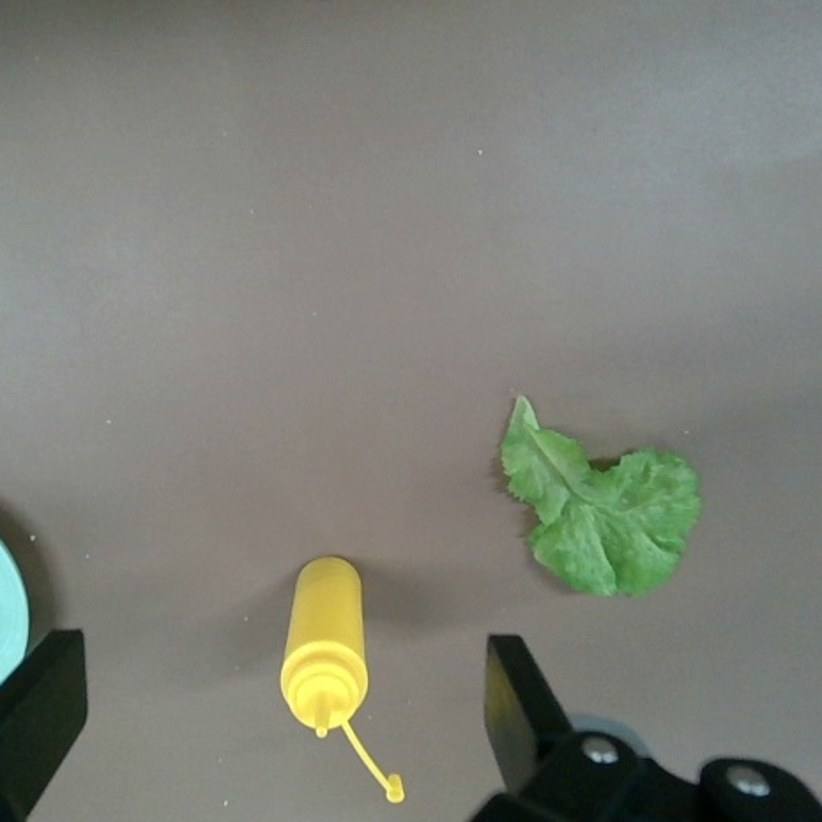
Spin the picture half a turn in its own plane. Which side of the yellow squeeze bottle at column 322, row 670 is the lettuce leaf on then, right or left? Left
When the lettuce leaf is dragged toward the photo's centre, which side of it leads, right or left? Left
